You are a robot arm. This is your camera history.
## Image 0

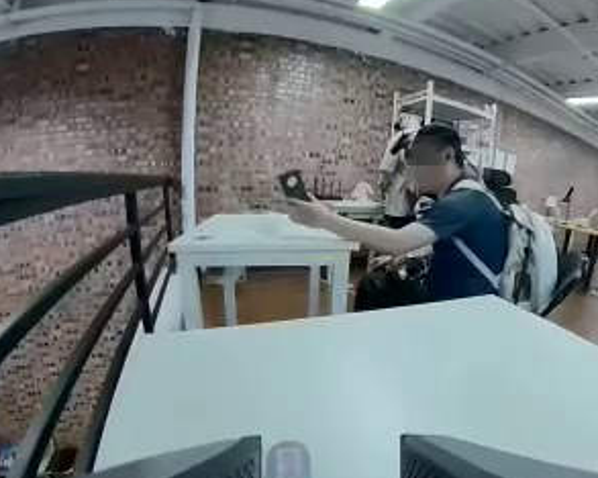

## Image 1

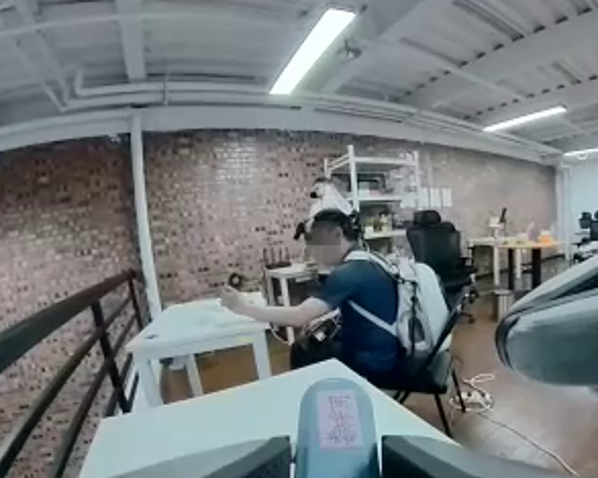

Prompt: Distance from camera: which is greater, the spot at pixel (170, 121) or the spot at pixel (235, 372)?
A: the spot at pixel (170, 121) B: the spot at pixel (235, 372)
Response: A

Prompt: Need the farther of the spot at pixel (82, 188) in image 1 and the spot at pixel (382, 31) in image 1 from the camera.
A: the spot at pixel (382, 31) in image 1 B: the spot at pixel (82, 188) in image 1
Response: B

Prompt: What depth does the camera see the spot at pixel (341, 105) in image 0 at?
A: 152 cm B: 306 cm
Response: B

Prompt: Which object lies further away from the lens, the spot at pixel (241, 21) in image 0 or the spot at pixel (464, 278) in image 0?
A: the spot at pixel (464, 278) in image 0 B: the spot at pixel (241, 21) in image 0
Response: B

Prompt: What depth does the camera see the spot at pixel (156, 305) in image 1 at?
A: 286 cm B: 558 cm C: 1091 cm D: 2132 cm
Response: A

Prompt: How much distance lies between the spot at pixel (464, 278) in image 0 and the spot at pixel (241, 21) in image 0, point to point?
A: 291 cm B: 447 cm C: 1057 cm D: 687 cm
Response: A

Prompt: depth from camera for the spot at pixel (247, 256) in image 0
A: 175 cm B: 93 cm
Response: B

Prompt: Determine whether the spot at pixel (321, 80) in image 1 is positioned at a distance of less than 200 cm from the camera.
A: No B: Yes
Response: A

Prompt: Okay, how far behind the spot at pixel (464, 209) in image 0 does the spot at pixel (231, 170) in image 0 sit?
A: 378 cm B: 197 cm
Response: B

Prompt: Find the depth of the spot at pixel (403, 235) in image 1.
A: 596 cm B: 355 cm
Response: B

